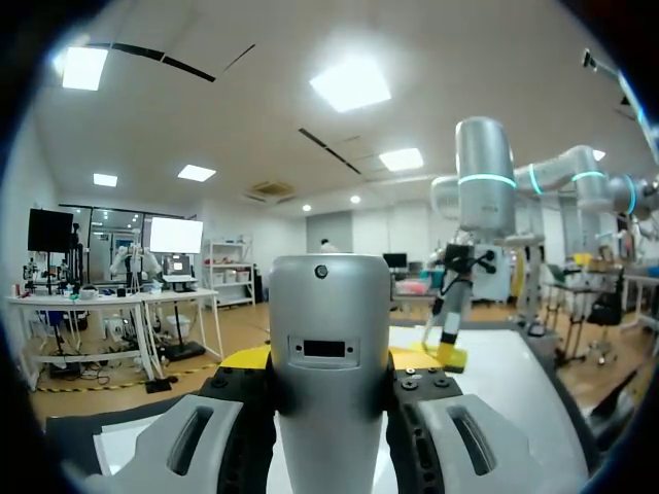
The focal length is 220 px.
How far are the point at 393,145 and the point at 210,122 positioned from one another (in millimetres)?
2447

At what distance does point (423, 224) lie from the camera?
505.0cm

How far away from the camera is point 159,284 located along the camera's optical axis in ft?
4.922

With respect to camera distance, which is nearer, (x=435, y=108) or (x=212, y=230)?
(x=435, y=108)

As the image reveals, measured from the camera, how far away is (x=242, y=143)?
8.279ft

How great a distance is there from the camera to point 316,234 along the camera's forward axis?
244.77 inches

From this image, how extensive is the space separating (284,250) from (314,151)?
11.768ft

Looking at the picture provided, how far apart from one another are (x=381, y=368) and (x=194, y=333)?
333.3cm

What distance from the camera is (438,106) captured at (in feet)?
5.821

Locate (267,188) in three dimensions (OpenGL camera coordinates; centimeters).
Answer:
(-142.1, 139.0, -431.3)

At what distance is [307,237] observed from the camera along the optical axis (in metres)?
6.341

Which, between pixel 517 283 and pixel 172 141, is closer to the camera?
pixel 172 141

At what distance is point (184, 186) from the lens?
3.562 meters

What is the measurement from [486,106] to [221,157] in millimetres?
3642

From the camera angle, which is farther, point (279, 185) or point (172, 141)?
point (279, 185)

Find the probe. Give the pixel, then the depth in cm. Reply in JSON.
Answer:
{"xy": [327, 304], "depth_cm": 7.3}

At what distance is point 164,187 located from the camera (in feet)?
11.132

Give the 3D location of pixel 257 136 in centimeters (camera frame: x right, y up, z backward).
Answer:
(-99.3, 153.6, -241.0)
